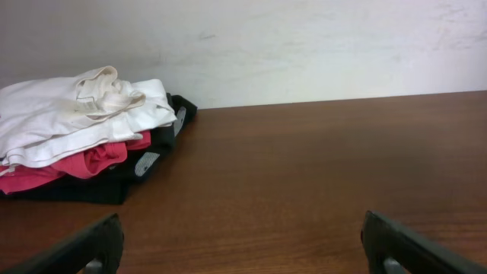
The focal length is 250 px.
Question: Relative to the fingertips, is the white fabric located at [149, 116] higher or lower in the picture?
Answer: higher

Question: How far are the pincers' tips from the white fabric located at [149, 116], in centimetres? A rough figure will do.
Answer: 33

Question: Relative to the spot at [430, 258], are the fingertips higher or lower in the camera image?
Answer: higher

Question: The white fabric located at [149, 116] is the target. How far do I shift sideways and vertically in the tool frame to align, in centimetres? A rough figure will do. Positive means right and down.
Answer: -15, 7

